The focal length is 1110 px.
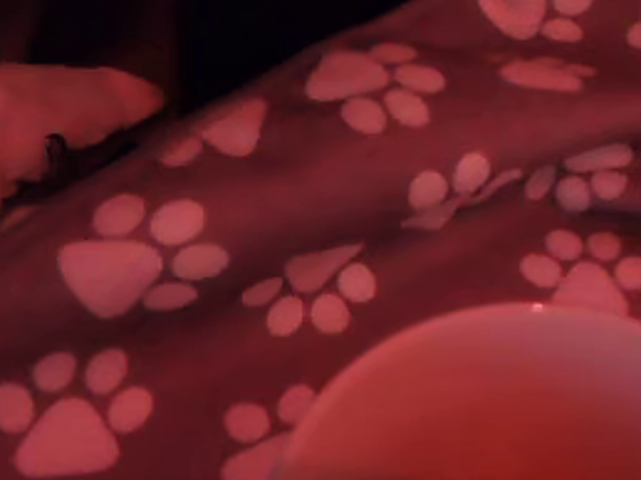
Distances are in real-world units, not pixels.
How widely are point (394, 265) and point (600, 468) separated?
0.353ft

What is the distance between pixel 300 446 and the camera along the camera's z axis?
0.167 m

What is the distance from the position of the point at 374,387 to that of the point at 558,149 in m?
0.118

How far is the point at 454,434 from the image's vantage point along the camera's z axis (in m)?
0.186

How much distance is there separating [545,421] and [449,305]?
0.094 metres

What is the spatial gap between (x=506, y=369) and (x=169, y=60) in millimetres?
186

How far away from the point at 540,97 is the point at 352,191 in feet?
0.177

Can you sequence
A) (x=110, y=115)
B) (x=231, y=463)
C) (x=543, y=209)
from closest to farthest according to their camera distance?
1. (x=231, y=463)
2. (x=543, y=209)
3. (x=110, y=115)

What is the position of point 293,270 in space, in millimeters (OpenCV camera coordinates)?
(-6, 7, 269)

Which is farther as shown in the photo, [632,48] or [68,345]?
[632,48]

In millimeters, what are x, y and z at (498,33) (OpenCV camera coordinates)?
(48, -56, 306)

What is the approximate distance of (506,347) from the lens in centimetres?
18.1

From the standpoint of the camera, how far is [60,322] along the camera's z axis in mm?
250

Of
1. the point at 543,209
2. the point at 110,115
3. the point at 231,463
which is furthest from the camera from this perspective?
the point at 110,115

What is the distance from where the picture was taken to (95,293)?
247mm

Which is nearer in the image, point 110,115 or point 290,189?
point 290,189

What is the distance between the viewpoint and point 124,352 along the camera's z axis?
26.4 centimetres

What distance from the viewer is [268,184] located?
0.831 feet

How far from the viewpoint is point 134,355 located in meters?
0.265

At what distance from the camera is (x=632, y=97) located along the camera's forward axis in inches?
10.96

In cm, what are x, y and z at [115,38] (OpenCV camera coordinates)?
(-5.9, -5.8, 34.5)

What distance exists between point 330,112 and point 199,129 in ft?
0.097
